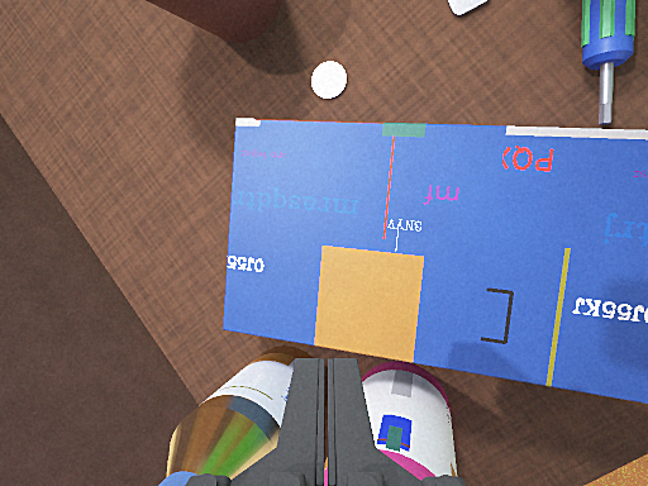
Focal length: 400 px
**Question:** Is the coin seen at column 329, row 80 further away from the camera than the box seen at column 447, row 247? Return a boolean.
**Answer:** True

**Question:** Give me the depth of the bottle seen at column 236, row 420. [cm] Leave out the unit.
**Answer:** 18.2

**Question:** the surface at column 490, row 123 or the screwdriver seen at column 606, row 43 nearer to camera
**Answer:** screwdriver seen at column 606, row 43

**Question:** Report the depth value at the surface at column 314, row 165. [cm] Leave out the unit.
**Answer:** 20.8

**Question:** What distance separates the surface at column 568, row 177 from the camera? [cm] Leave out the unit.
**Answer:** 17.9

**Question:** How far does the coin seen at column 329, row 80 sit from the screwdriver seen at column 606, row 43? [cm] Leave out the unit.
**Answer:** 14.7

